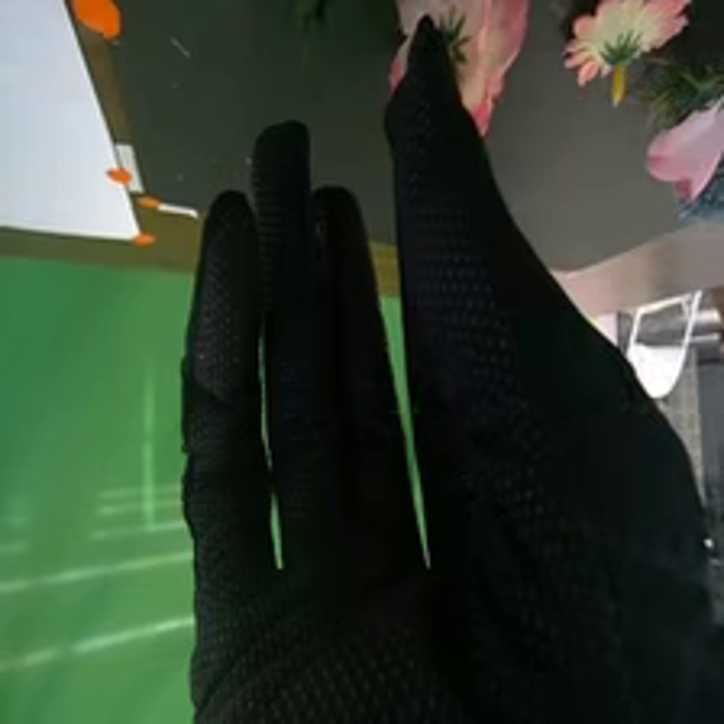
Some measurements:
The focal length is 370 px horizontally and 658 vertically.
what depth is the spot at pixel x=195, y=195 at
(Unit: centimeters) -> 24.8 cm
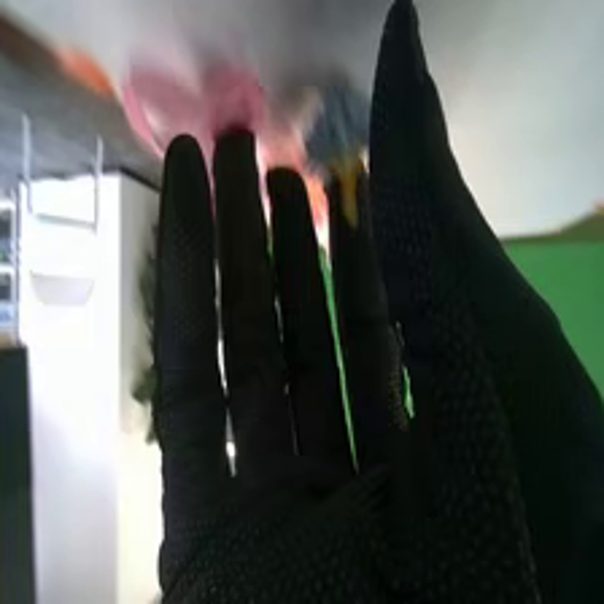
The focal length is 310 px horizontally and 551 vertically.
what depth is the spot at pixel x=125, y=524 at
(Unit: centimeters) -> 261.2 cm
